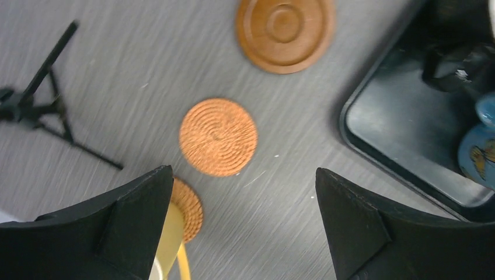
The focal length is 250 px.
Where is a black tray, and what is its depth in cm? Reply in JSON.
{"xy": [406, 122], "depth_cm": 29.8}
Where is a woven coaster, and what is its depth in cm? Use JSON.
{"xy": [219, 134], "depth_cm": 31.3}
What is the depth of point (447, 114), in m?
0.292
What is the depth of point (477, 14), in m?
0.188
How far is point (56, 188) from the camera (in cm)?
35.5
